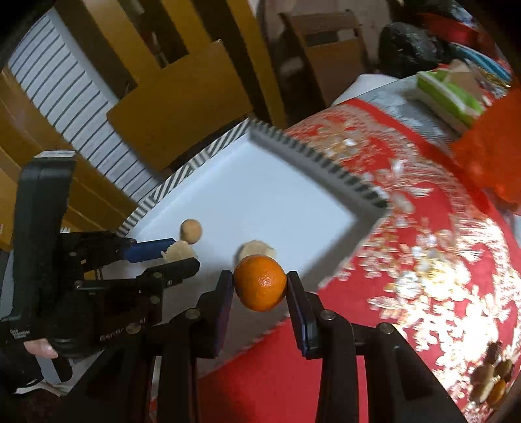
The depth of the orange mandarin is 4 inches.
The depth of the tray is 9 inches.
The estimated distance from the orange mandarin at pixel [260, 286] to the tray at pixel [260, 195] is 6 inches.
